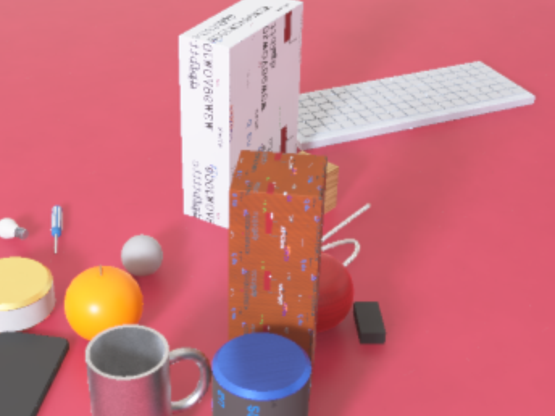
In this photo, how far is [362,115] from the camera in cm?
125.9

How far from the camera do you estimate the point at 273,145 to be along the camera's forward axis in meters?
1.088

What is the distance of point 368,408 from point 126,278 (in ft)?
0.813

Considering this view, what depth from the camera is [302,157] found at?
29.34 inches

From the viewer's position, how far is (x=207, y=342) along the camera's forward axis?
883mm

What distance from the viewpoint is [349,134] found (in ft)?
4.017

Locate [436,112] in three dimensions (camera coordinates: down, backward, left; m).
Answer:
(-0.128, -1.279, -0.212)

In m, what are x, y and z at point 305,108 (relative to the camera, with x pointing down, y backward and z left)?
(-0.133, -1.279, -0.038)

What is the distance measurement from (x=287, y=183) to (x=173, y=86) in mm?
690

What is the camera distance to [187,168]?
1038 millimetres

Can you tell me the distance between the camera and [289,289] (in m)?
0.742

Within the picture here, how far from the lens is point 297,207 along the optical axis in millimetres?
701

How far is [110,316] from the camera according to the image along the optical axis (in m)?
0.839

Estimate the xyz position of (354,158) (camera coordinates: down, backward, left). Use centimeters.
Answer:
(-6.2, -119.3, -9.6)
